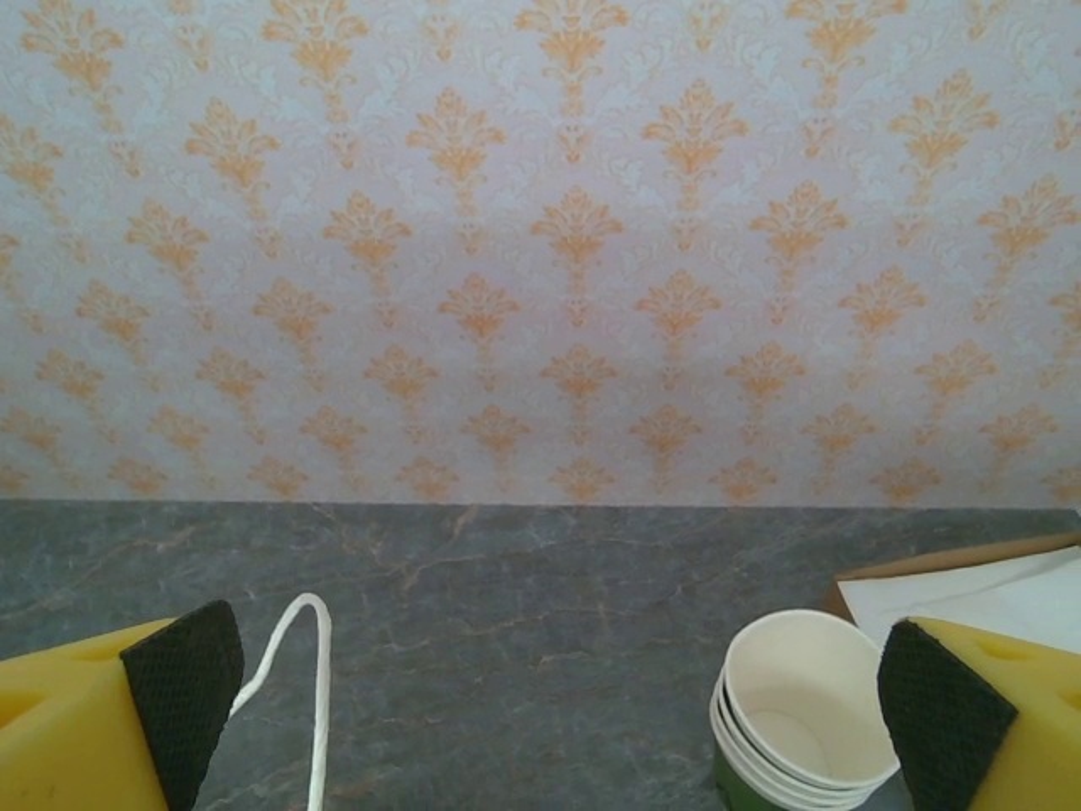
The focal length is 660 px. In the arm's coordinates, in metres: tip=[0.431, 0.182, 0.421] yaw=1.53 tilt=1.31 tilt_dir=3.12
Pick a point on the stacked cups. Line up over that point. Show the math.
Stacked cups: at (794, 710)
Spot straight below the gripper: below the picture
Offset right in the picture ≈ 0.129 m
Offset up in the picture ≈ 0.132 m
Picture right, in the arm's axes = (cos(yaw), sin(yaw)) = (cos(1.53), sin(1.53)) = (0.041, 0.999)
Picture up, in the arm's axes = (-sin(yaw), cos(yaw)) = (-0.999, 0.041)
Move = offset right * picture right + offset up * picture up = 0.129 * (0.041, 0.999) + 0.132 * (-0.999, 0.041) = (-0.127, 0.134) m
New position = tip + move = (0.431, 0.182) + (-0.127, 0.134) = (0.304, 0.316) m
Distance to move = sqrt((-0.127)^2 + 0.134^2) = 0.185 m
Lined up to begin with (within 0.02 m)? 0.185 >= 0.02, so no
